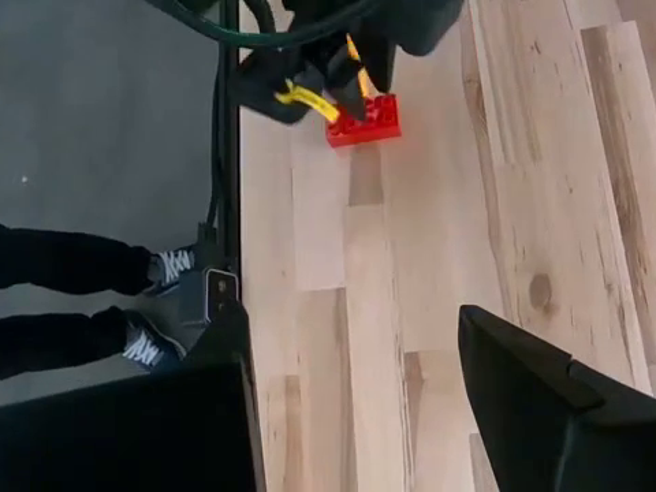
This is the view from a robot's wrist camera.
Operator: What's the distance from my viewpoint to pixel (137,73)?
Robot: It's roughly 162.0 centimetres from the lens.
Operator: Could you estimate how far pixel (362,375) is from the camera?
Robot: It's about 35.7 centimetres away.
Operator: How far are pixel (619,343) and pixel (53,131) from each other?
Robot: I'd say 187.5 centimetres.
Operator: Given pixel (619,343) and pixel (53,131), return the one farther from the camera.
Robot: Looks like pixel (53,131).
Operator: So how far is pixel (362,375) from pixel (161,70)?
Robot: Just about 154.9 centimetres.
